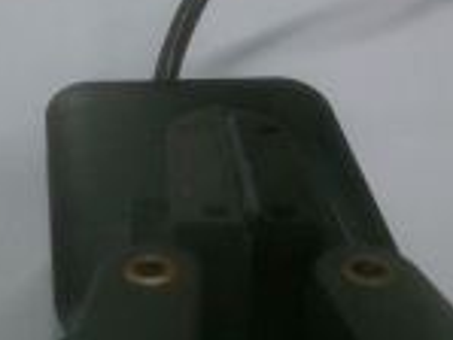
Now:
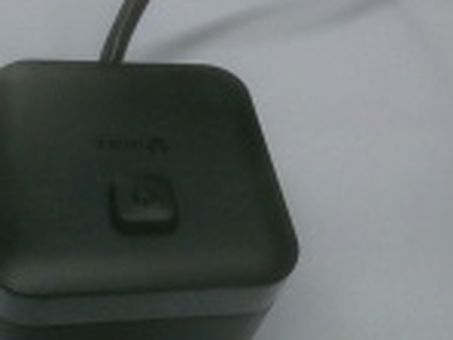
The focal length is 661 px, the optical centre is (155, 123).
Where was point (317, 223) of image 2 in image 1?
[399, 243]
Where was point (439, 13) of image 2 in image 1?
out of view
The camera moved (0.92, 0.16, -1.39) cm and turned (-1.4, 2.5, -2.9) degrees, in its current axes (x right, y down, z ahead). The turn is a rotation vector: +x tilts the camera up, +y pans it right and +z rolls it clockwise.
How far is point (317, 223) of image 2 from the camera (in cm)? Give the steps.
In image 1: (399, 243)
Lens distortion: small
With the camera's turn undone = (399, 243) rotated by (1.4, -2.5, 2.9) degrees = (360, 236)
Shift in x = 360 - 317 = 43 px
Pixels from centre = 360 - 155 = 205 px
Depth = (focal length * move right - pixels from centre * move ahead) / shift = (661 * 0.92 - 205 * (-1.39)) / 43 = (608.12 - (-284.95)) / 43 = 893.07 / 43 = 20.8 cm
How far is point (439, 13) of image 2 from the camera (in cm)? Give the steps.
In image 1: out of view, so can't triangulate
Depth by eye: about 29.3 cm
